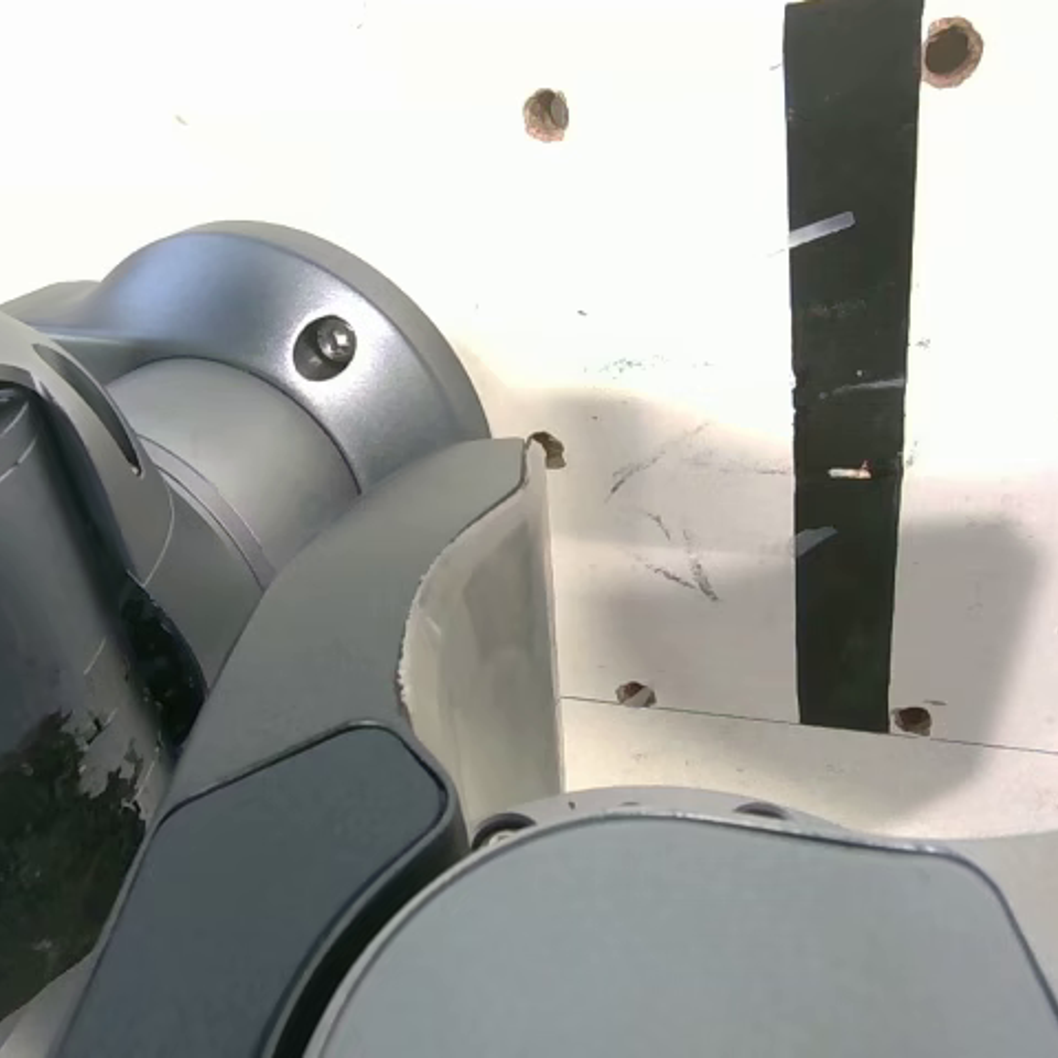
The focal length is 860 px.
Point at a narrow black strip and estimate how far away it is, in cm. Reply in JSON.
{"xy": [854, 49], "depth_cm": 13.2}
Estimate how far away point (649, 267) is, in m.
0.160
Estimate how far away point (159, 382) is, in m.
0.165
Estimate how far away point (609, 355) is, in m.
0.172
